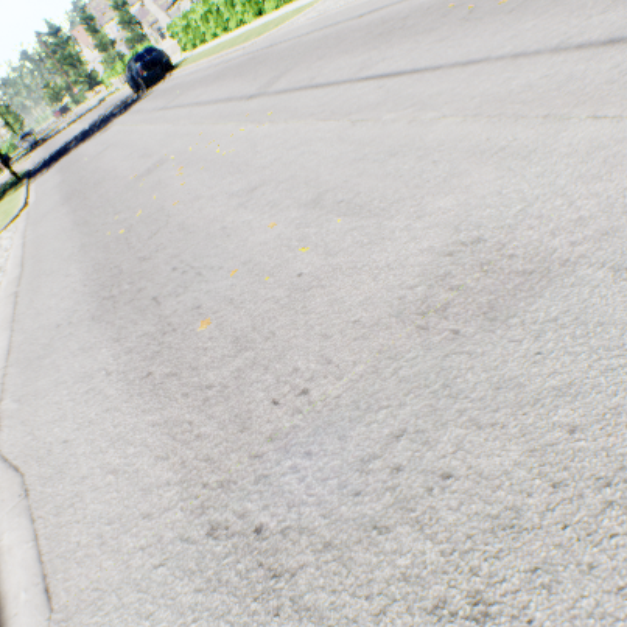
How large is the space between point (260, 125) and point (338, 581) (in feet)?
22.9

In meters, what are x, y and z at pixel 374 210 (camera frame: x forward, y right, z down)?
(3.72, 0.41, -0.72)

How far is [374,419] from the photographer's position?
2.19 meters

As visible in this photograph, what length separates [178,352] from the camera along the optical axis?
343 cm

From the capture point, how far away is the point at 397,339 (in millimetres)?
2548

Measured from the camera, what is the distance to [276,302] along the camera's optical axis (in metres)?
3.36

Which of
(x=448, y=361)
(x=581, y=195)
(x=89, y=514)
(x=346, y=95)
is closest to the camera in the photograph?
(x=448, y=361)

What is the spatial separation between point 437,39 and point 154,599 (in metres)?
6.54

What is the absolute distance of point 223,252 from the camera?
14.5 feet

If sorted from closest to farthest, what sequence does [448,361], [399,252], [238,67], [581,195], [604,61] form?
[448,361] < [581,195] < [399,252] < [604,61] < [238,67]

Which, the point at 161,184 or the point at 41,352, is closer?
the point at 41,352

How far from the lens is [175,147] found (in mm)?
9754

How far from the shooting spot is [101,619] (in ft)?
6.37

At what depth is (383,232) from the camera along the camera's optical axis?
3422mm

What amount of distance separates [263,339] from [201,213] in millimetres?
2989

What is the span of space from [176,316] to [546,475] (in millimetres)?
2903

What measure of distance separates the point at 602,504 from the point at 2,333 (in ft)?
20.9

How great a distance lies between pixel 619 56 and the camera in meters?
3.81

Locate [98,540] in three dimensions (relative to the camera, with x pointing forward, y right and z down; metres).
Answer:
(2.34, -1.10, 1.16)

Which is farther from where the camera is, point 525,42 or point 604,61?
point 525,42

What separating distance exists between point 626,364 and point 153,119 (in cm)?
1586

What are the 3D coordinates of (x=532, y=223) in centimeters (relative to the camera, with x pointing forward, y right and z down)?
(280, 111, -45)

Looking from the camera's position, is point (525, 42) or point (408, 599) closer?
point (408, 599)
